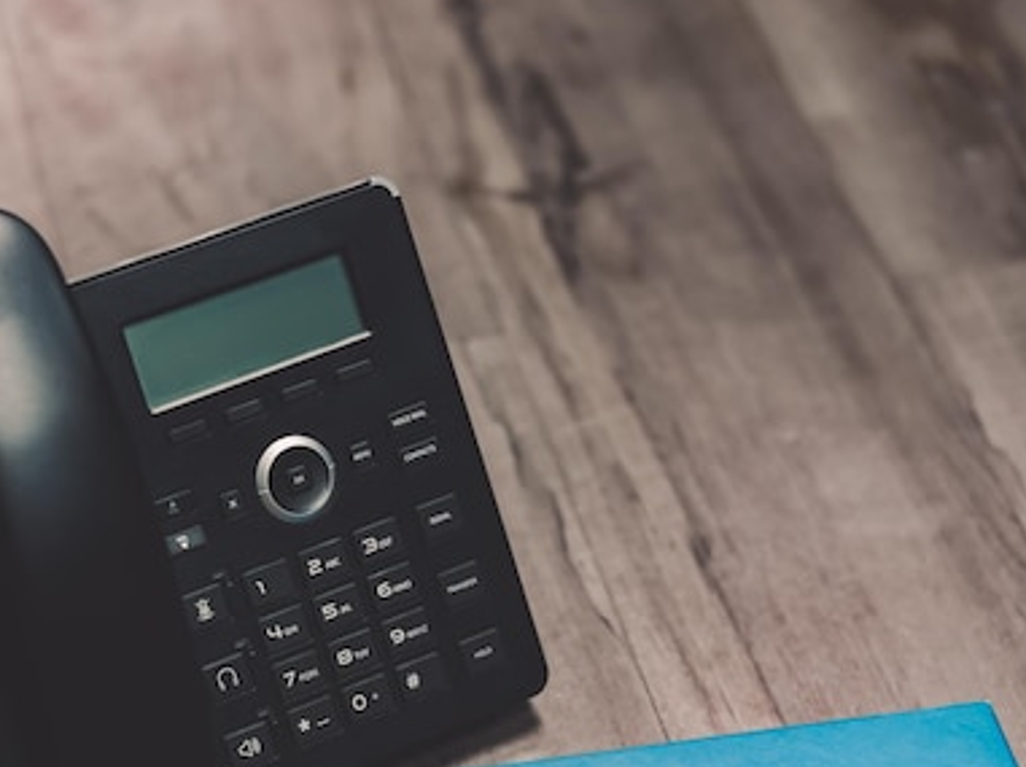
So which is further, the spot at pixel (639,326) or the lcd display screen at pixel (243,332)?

the spot at pixel (639,326)

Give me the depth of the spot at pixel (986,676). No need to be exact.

about 104 centimeters

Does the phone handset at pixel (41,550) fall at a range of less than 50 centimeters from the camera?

no

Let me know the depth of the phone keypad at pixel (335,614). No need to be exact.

about 97 centimeters

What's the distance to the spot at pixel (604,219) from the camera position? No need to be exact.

about 118 centimeters

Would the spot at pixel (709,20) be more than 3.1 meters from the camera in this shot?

no

